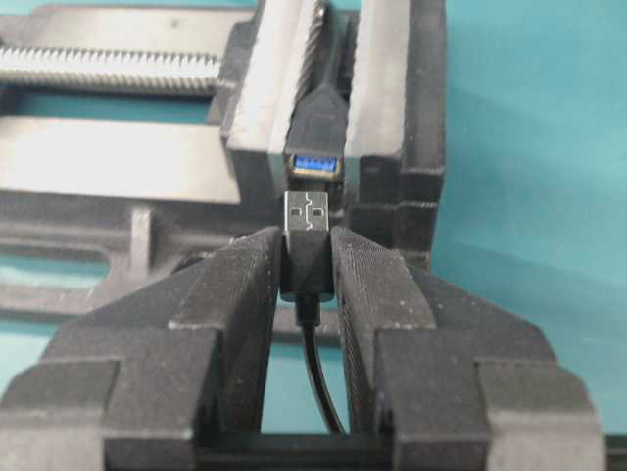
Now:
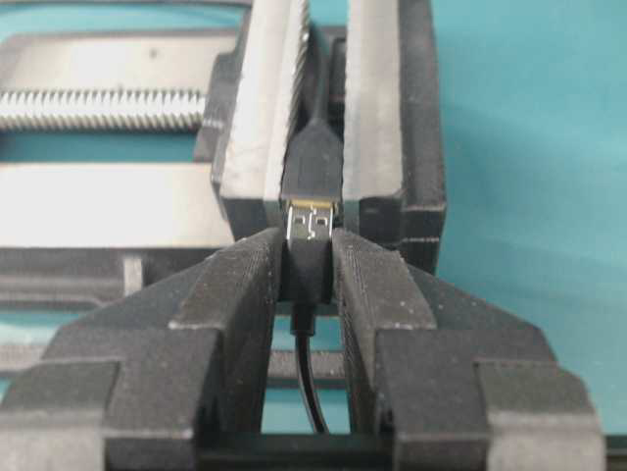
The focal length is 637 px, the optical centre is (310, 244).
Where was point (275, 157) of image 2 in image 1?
[283, 115]
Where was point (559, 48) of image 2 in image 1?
[569, 43]
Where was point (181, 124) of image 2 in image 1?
[196, 86]
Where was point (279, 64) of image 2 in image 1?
[293, 32]
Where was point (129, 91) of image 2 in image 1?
[149, 53]
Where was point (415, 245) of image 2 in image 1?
[414, 210]
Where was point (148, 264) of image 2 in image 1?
[156, 216]
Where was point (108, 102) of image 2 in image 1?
[127, 62]
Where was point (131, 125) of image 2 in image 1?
[149, 85]
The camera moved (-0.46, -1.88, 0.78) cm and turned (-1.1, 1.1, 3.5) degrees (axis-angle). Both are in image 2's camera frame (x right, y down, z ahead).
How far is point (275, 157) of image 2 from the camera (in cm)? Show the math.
Same point in image 1: (283, 115)
Lens distortion: small
Without the rotation = (283, 115) rotated by (1.1, -1.1, -3.5) degrees = (262, 104)
Disparity in y = 104 − 157 = -53 px
Pixels from centre = 104 − 244 = -140 px
Depth = (focal length × move down − pixels from centre × move ahead) ÷ disparity = (637 × (-1.88) − (-140) × 0.78) ÷ (-53) = (-1197.56 − (-109.2)) ÷ (-53) = -1088.36 ÷ (-53) = 20.5 cm
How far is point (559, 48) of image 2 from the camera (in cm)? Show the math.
Same point in image 1: (569, 43)
Lens distortion: small
Without the rotation = (569, 43) rotated by (1.1, -1.1, -3.5) degrees = (543, 16)
Disparity in y = 16 − 48 = -32 px
Pixels from centre = 16 − 244 = -228 px
Depth = (focal length × move down − pixels from centre × move ahead) ÷ disparity = (637 × (-1.88) − (-228) × 0.78) ÷ (-32) = (-1197.56 − (-177.84)) ÷ (-32) = -1019.72 ÷ (-32) = 31.9 cm
